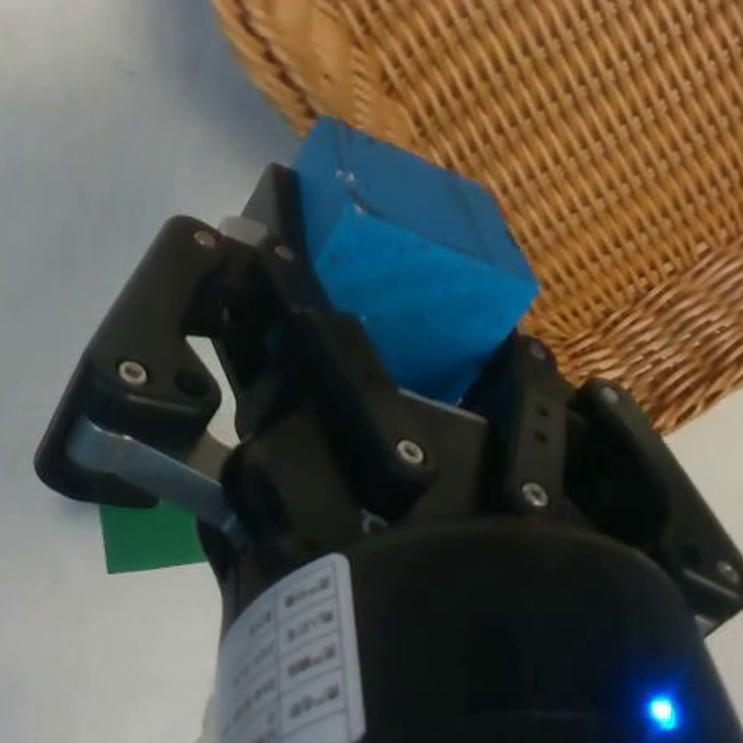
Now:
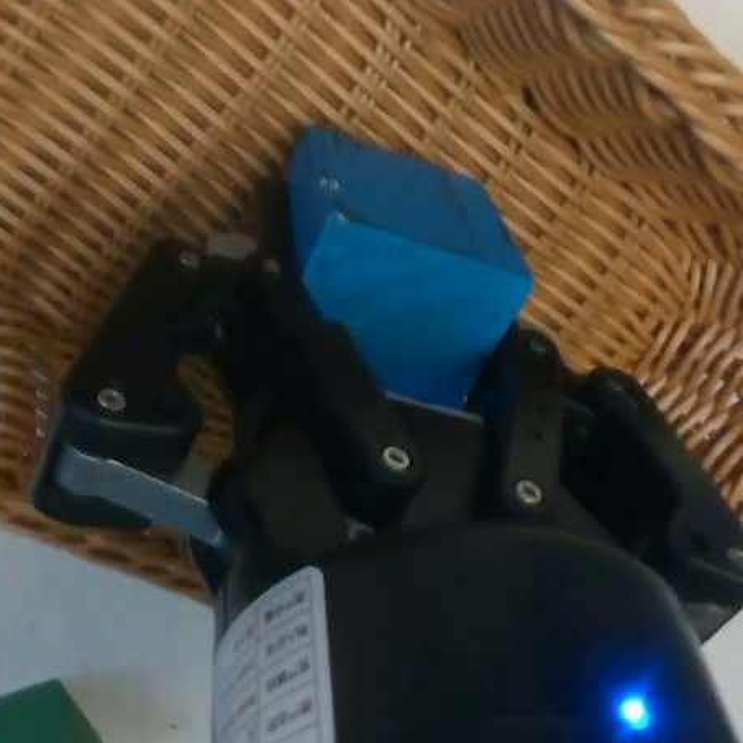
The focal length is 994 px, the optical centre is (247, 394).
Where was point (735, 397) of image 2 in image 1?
out of view
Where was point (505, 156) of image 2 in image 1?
[730, 46]
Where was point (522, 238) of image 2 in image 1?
[713, 114]
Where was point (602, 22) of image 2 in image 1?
out of view
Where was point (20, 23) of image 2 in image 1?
out of view
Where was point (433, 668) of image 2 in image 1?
on the gripper
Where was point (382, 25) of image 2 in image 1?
out of view
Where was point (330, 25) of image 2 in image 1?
out of view
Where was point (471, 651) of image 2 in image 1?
on the gripper
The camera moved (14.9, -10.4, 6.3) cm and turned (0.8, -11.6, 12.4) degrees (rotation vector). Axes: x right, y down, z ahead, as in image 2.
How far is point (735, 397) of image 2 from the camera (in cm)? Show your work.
In image 1: out of view, so can't triangulate
Estimated depth ≈ 30.9 cm
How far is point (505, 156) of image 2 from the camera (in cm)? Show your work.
In image 1: (730, 46)
Lens distortion: small
With the camera's turn undone = (730, 46) rotated by (-0.8, 11.6, -12.4) degrees = (903, -110)
Shift in x = 903 − 505 = 398 px
Pixels from centre = 903 − 247 = 656 px
Depth = (focal length × move right − pixels from centre × move ahead) / shift = (994 × 14.9 − 656 × 6.3) / 398 = (14810.6 − 4132.8) / 398 = 10677.8 / 398 = 26.8 cm
